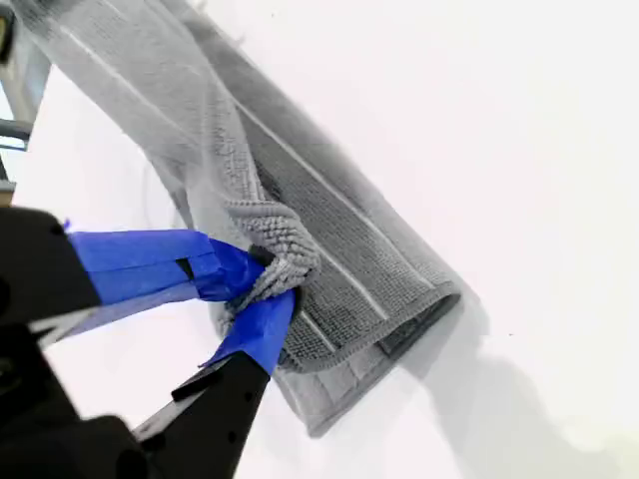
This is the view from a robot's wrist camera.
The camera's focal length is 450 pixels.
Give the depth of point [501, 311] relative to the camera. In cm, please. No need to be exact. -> 20 centimeters
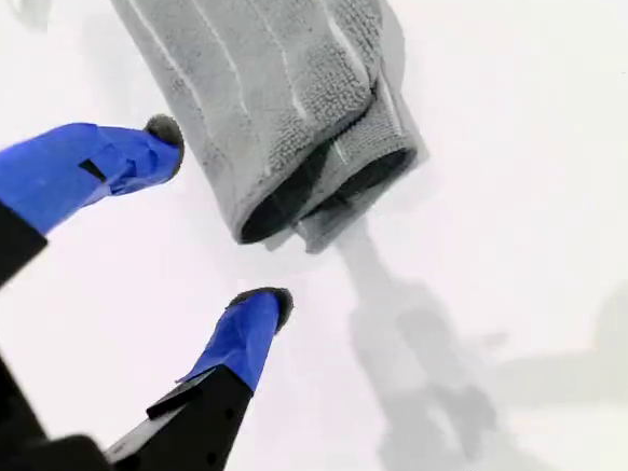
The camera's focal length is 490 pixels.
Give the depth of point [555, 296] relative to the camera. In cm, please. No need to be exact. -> 16 centimeters
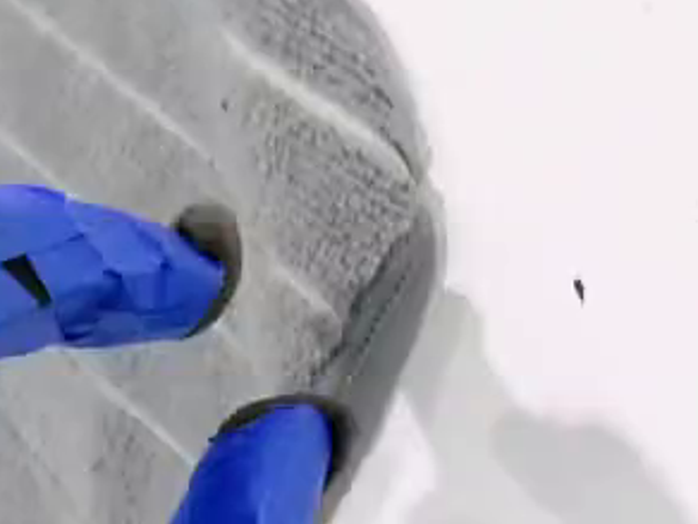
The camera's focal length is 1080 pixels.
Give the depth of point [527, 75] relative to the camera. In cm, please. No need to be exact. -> 17 centimeters
